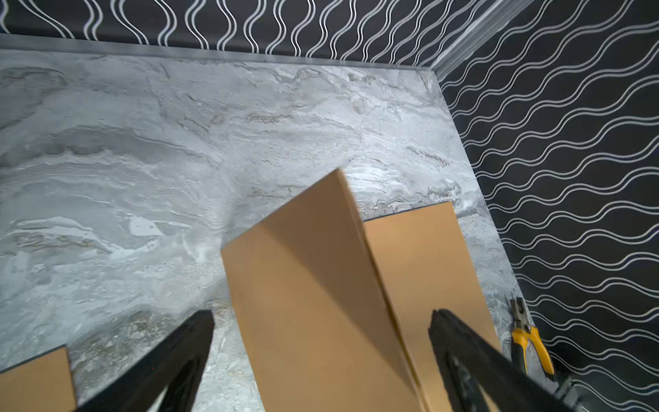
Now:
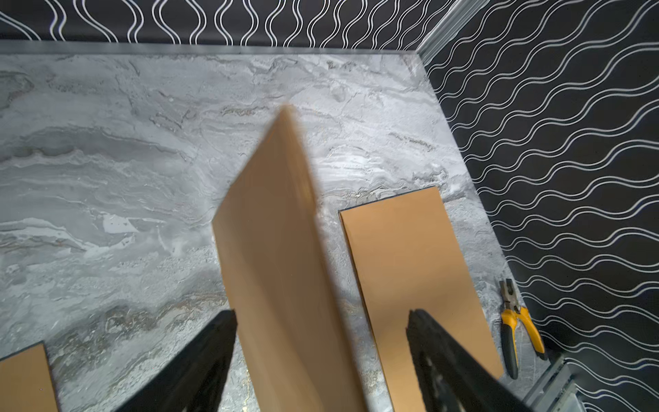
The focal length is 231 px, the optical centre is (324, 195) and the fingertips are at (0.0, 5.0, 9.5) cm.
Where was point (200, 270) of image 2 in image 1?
[222, 277]
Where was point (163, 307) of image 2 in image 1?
[185, 313]
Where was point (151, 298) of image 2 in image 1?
[174, 304]
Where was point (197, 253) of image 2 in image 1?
[220, 260]
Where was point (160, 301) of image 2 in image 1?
[182, 308]
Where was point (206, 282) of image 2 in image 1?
[227, 289]
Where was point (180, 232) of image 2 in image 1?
[204, 237]
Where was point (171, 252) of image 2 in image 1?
[195, 258]
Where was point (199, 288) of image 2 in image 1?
[221, 295]
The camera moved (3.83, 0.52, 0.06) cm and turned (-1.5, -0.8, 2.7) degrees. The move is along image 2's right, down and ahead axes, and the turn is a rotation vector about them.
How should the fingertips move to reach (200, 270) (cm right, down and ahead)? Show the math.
In image 1: (222, 277)
Lens distortion: small
Corrected for the turn = (222, 277) rotated by (1.5, 0.8, -2.7) degrees = (230, 274)
Disparity in x = 230 - 200 = 30 px
Pixels from centre = 230 - 324 = -94 px
Depth = (focal length · move right - pixels from centre · move ahead) / disparity = (231 · 3.83 - (-94) · 0.06) / 30 = (884.73 - (-5.64)) / 30 = 890.37 / 30 = 29.7 cm
Right of the camera ≈ -16.0 cm
Down from the camera ≈ 9.1 cm
Offset = (right, down, depth) - fingertips = (-16.0, 9.1, 29.7) - (0.0, 5.0, 9.5) = (-16.0, 4.1, 20.2) cm
Between the fingers? no
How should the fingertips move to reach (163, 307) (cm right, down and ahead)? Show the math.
In image 1: (185, 313)
Lens distortion: small
Corrected for the turn = (185, 313) rotated by (1.5, 0.8, -2.7) degrees = (197, 311)
Disparity in x = 197 - 163 = 34 px
Pixels from centre = 197 - 324 = -127 px
Depth = (focal length · move right - pixels from centre · move ahead) / disparity = (231 · 3.83 - (-127) · 0.06) / 34 = (884.73 - (-7.62)) / 34 = 892.35 / 34 = 26.2 cm
Right of the camera ≈ -18.3 cm
Down from the camera ≈ 12.0 cm
Offset = (right, down, depth) - fingertips = (-18.3, 12.0, 26.2) - (0.0, 5.0, 9.5) = (-18.3, 7.0, 16.7) cm
Between the fingers? no
